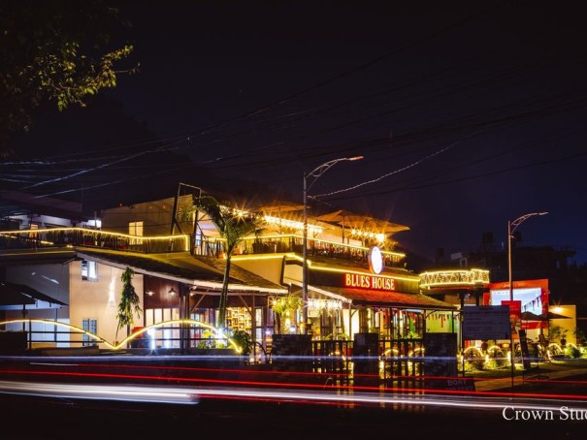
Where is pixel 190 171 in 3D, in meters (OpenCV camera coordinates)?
(-9.76, -4.65, 68.72)

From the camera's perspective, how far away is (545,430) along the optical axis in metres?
12.9

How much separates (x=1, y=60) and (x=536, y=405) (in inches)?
489

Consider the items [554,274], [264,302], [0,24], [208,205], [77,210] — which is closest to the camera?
[0,24]

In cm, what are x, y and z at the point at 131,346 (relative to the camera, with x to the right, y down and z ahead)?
(-632, 494, 2823)

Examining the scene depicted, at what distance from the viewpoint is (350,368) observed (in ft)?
59.8

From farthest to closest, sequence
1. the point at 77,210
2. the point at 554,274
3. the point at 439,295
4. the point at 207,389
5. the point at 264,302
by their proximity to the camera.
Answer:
the point at 554,274, the point at 439,295, the point at 77,210, the point at 264,302, the point at 207,389

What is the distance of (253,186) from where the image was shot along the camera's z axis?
45119 millimetres

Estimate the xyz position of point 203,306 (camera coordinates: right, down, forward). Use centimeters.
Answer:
(-423, 407, 3393)

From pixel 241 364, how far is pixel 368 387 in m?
4.84

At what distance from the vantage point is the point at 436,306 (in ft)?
139

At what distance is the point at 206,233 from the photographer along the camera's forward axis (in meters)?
38.4

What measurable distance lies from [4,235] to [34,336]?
489 centimetres

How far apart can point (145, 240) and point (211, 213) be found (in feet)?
35.1

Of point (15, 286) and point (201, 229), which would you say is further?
point (201, 229)

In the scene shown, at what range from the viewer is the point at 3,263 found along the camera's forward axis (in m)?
30.8

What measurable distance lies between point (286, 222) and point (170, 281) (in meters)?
8.53

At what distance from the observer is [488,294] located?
53.4 meters

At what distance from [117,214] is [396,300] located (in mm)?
15727

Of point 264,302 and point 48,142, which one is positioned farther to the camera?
point 48,142

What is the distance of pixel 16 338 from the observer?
78.1 ft

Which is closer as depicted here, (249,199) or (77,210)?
(249,199)

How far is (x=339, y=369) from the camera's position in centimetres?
1814
